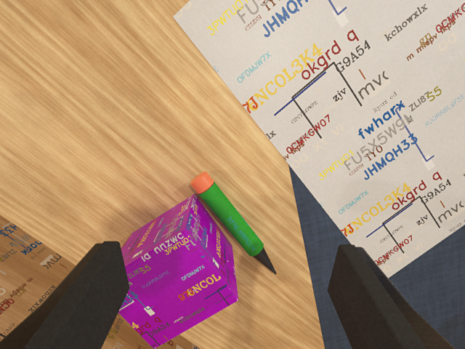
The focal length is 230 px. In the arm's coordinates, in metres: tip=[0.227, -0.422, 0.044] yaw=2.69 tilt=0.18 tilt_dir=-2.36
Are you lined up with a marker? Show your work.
Marker: at (231, 218)
Spot straight below the gripper: (222, 188)
Offset right in the picture ≈ 0.008 m
Offset up in the picture ≈ -0.021 m
Picture right, in the arm's axes = (cos(yaw), sin(yaw)) = (cos(2.69), sin(2.69)) = (-0.900, 0.436)
Picture up, in the arm's axes = (-sin(yaw), cos(yaw)) = (-0.436, -0.900)
Move = offset right × picture right + offset up × picture up = 0.008 × (-0.900, 0.436) + (-0.021) × (-0.436, -0.900) = (0.002, 0.022) m
Goal = tip + move = (0.227, -0.422) + (0.002, 0.022) = (0.229, -0.400) m
Length of the move = √(0.002² + 0.022²) = 0.022 m
Lined up (within 0.02 m)? 0.022 ≥ 0.02, so no
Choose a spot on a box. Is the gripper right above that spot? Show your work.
Box: at (177, 273)
Spot straight below the gripper: (222, 188)
Offset right in the picture ≈ -0.028 m
Offset up in the picture ≈ -0.032 m
Picture right, in the arm's axes = (cos(yaw), sin(yaw)) = (cos(2.69), sin(2.69)) = (-0.900, 0.436)
Picture up, in the arm's axes = (-sin(yaw), cos(yaw)) = (-0.436, -0.900)
Move = offset right × picture right + offset up × picture up = -0.028 × (-0.900, 0.436) + (-0.032) × (-0.436, -0.900) = (0.039, 0.017) m
Goal = tip + move = (0.227, -0.422) + (0.039, 0.017) = (0.266, -0.405) m
Length of the move = √(0.039² + 0.017²) = 0.043 m
Lined up (within 0.02 m)? 0.043 ≥ 0.02, so no
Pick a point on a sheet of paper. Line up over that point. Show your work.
Sheet of paper: at (354, 107)
Spot straight below the gripper: (222, 188)
Offset right in the picture ≈ 0.106 m
Offset up in the picture ≈ 0.068 m
Picture right, in the arm's axes = (cos(yaw), sin(yaw)) = (cos(2.69), sin(2.69)) = (-0.900, 0.436)
Picture up, in the arm's axes = (-sin(yaw), cos(yaw)) = (-0.436, -0.900)
Move = offset right × picture right + offset up × picture up = 0.106 × (-0.900, 0.436) + 0.068 × (-0.436, -0.900) = (-0.125, -0.015) m
Goal = tip + move = (0.227, -0.422) + (-0.125, -0.015) = (0.102, -0.437) m
Length of the move = √((-0.125)² + (-0.015)²) = 0.126 m
Already lined up (within 0.02 m)? 0.126 ≥ 0.02, so no
